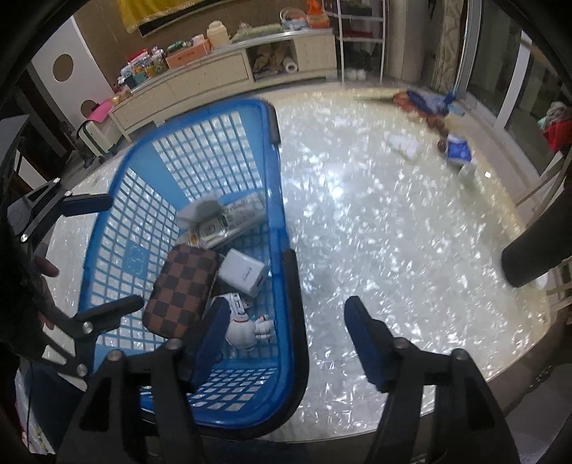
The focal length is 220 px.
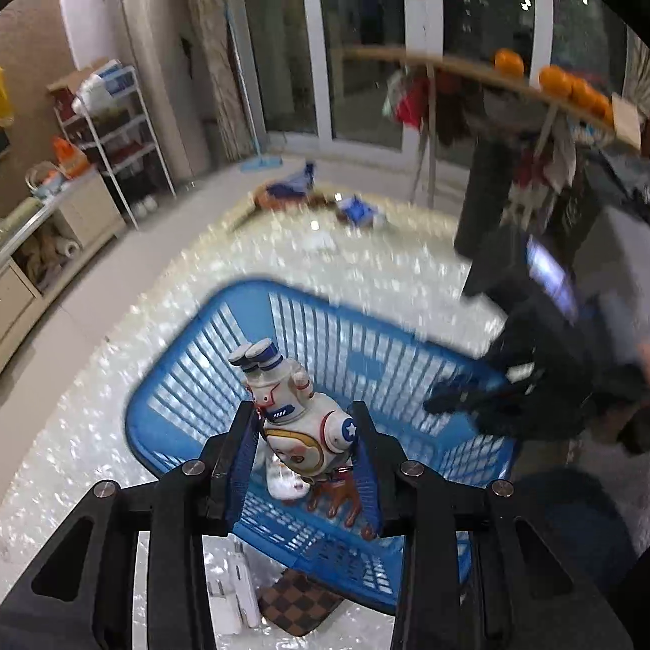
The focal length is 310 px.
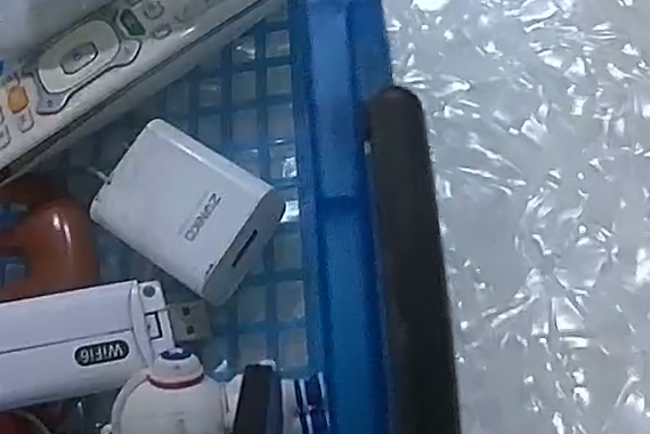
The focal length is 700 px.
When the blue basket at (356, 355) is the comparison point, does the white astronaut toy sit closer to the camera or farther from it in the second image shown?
closer

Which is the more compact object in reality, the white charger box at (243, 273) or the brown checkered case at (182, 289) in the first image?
the white charger box

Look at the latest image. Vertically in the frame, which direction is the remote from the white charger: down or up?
up

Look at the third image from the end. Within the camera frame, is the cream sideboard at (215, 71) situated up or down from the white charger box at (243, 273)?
up

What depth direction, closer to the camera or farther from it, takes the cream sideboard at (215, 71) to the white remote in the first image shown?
closer

